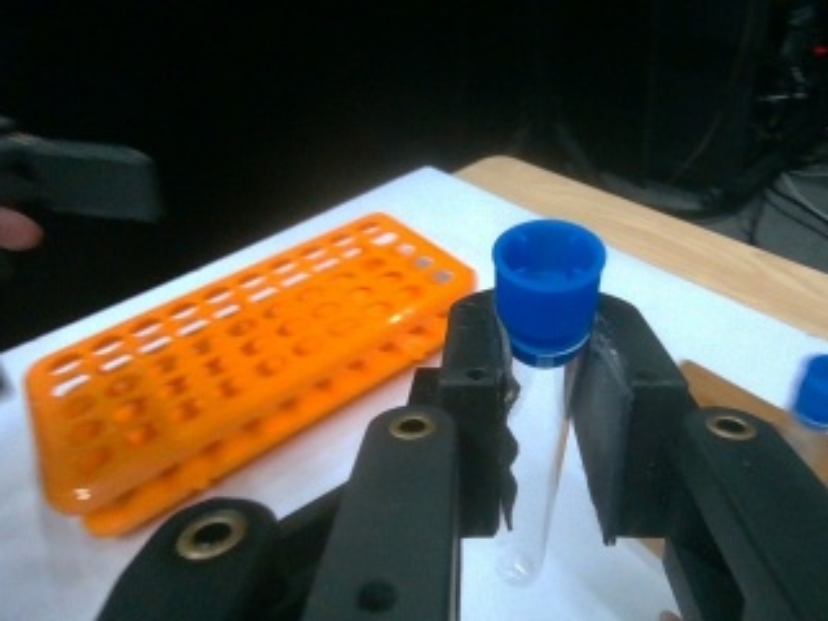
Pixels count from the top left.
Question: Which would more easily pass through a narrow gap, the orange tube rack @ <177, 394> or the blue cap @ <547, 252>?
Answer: the blue cap

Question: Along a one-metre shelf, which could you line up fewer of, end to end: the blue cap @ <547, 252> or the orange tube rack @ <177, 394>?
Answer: the orange tube rack

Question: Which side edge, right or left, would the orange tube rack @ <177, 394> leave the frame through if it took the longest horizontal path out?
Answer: right

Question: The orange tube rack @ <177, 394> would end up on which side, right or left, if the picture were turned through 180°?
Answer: right

